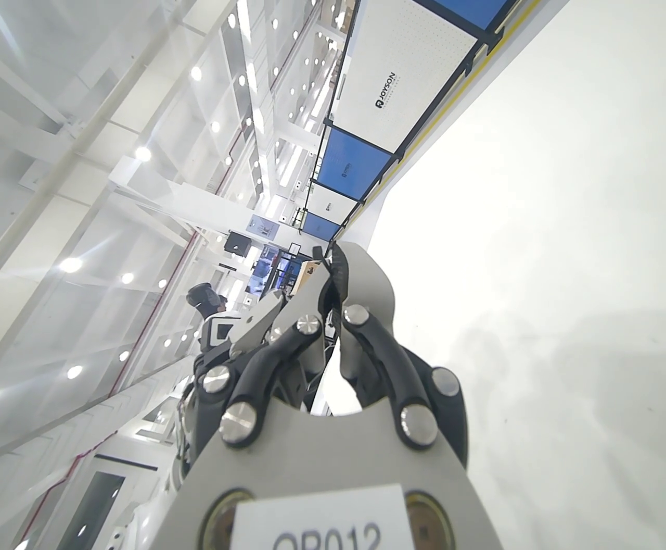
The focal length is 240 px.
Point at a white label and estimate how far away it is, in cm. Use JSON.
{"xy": [368, 518], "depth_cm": 4.4}
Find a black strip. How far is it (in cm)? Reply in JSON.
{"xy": [105, 457], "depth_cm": 424.1}
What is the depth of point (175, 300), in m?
5.15
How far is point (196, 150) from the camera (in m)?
4.48
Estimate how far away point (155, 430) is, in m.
4.76
